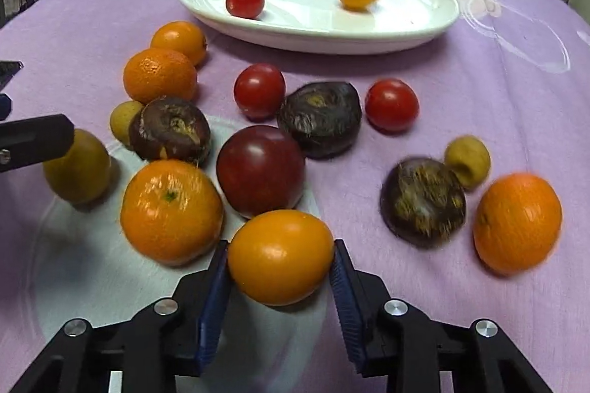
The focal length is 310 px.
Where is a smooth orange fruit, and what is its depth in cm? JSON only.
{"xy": [281, 256], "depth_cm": 9.8}
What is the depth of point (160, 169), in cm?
11.8
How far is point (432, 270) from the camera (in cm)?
12.2
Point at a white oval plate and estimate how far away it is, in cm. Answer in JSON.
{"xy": [306, 41], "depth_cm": 17.4}
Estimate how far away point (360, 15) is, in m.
0.24
